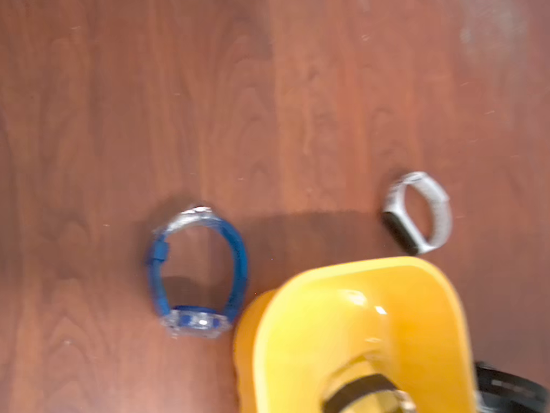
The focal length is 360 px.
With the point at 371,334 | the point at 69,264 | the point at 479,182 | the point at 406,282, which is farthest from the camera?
the point at 479,182

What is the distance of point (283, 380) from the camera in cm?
25.5

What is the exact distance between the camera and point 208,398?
0.23m

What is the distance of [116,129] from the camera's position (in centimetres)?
24.1

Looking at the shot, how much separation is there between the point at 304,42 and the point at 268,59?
0.04 m

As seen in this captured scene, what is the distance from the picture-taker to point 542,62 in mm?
494

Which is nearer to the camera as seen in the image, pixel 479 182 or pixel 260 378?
pixel 260 378

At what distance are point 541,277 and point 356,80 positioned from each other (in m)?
0.29

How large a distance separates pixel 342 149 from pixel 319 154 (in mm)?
24

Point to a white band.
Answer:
(419, 215)

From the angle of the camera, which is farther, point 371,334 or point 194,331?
point 371,334

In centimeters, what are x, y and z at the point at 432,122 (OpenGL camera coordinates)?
(15.4, 7.5, -38.5)

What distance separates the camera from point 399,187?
33.0 centimetres

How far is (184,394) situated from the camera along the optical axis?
0.743ft

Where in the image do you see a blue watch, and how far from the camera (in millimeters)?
(198,274), 247 millimeters

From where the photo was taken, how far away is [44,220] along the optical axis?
0.21 metres

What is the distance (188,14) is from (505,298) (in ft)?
1.28

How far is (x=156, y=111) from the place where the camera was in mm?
256

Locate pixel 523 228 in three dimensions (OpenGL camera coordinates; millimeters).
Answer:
(269, -25, -421)
